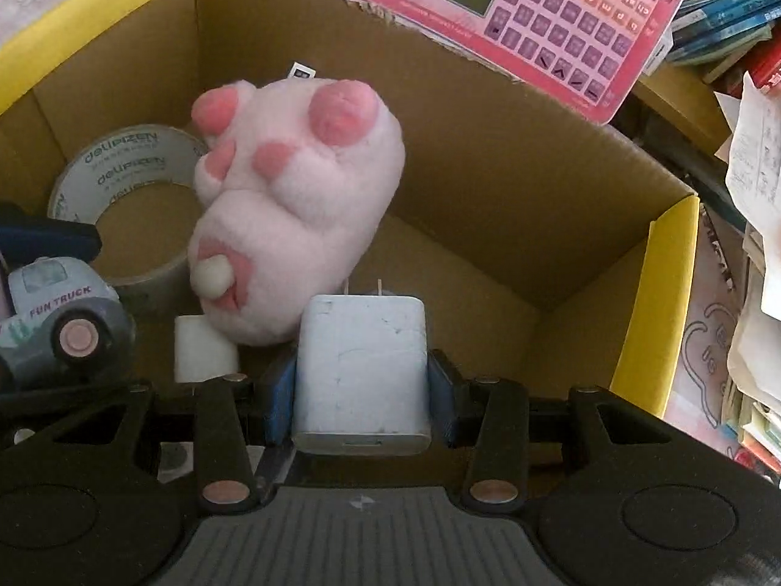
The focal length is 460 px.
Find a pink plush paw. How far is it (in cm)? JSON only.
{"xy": [301, 199], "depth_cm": 14.6}
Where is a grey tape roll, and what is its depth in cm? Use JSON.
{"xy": [130, 168], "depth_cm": 21.6}
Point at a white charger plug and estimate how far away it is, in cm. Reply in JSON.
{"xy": [363, 364], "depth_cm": 13.2}
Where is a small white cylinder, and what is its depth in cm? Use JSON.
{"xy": [204, 349], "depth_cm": 17.3}
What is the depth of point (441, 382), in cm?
11.6
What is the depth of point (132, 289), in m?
0.170
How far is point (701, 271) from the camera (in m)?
0.272
